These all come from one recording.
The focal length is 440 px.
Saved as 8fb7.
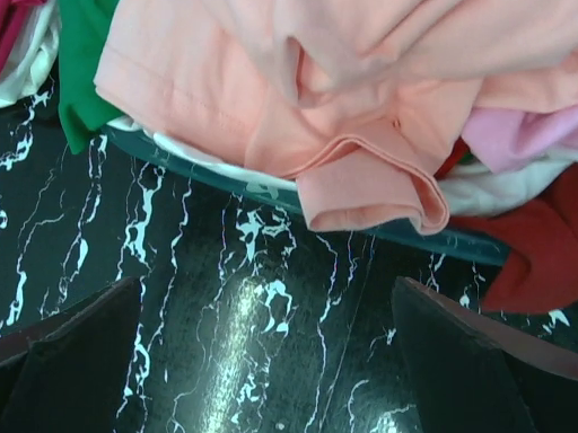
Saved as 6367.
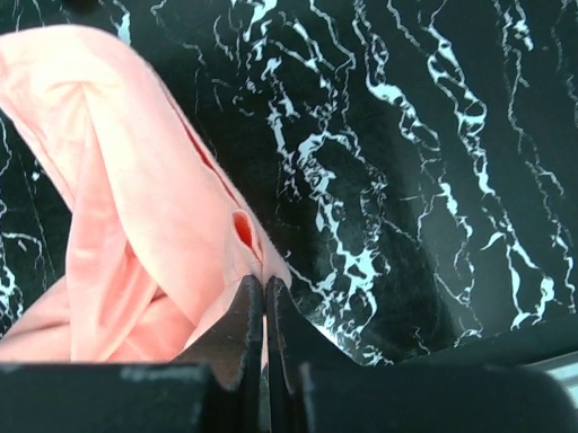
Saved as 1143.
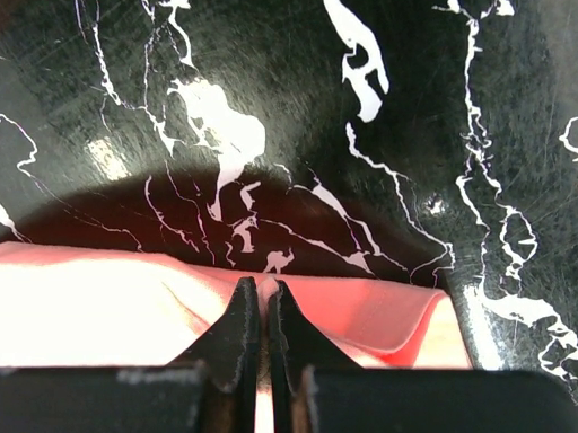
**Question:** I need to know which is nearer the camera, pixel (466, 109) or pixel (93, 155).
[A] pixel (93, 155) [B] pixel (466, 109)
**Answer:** [B]

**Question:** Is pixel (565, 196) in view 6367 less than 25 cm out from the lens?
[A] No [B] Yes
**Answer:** [A]

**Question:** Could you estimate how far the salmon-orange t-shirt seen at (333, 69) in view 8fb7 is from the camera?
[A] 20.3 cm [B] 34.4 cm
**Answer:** [A]

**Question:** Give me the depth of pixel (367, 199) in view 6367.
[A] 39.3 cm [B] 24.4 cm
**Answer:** [A]

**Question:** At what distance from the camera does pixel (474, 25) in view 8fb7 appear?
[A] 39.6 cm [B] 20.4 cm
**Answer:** [B]

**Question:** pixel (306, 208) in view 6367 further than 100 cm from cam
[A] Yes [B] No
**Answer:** [B]

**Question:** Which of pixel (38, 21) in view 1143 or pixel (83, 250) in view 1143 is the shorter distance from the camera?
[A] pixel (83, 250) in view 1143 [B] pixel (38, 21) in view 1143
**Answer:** [B]

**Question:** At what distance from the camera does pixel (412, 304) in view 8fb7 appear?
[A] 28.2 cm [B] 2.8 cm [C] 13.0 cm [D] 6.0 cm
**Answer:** [C]

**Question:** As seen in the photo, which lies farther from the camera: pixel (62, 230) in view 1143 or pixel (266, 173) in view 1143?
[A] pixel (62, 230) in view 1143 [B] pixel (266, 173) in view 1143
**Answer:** [A]

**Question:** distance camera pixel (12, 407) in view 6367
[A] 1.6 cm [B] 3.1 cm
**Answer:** [B]

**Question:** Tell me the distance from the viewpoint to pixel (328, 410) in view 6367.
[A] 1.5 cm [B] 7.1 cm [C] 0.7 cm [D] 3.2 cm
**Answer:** [D]

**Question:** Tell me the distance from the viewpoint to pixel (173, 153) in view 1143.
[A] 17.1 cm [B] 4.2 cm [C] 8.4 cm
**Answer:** [A]

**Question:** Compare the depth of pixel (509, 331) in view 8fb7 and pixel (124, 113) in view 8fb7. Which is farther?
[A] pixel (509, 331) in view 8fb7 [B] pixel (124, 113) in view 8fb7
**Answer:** [B]

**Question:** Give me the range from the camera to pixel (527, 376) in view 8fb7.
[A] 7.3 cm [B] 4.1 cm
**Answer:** [A]

